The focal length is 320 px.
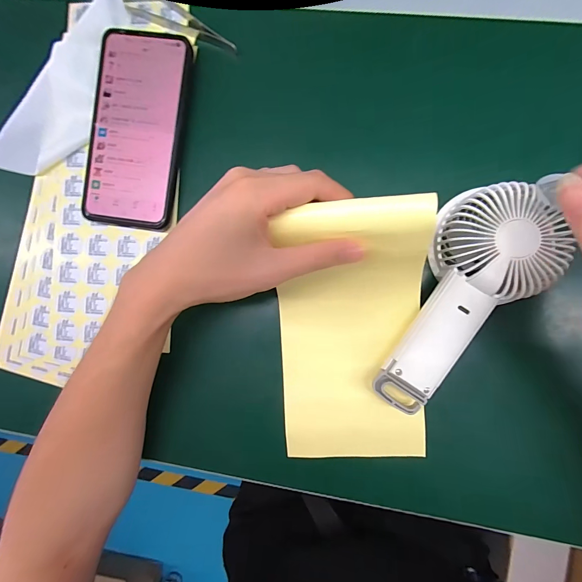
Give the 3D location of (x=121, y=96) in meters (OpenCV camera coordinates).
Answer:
(-0.143, -0.163, 0.266)

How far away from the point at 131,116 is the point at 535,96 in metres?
0.382

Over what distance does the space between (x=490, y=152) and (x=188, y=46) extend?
1.062 ft

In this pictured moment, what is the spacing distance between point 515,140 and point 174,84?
1.136 ft

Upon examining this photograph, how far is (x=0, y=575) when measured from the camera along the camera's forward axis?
217 millimetres

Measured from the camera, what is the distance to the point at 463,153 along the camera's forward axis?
0.361m

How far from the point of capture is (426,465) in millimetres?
278

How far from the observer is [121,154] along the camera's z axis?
10.49 inches

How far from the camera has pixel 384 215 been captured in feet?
0.641

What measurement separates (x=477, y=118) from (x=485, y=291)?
0.234 meters

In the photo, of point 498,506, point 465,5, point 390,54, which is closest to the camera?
point 498,506

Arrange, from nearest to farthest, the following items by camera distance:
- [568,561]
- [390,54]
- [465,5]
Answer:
[465,5] < [390,54] < [568,561]

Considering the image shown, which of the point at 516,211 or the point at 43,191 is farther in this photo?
the point at 43,191

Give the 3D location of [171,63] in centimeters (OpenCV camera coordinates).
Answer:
(-9.8, -18.6, 25.9)

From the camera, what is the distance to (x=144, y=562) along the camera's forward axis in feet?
3.432

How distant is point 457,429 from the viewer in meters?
0.277

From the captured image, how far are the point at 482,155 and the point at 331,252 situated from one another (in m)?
0.276

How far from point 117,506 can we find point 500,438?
318mm

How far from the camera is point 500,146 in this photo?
34.8 centimetres

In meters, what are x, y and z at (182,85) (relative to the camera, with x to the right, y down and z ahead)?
(-0.090, -0.170, 0.262)

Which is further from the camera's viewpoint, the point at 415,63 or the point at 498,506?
the point at 415,63

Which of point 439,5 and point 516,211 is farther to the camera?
point 439,5

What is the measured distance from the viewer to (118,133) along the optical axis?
266 mm
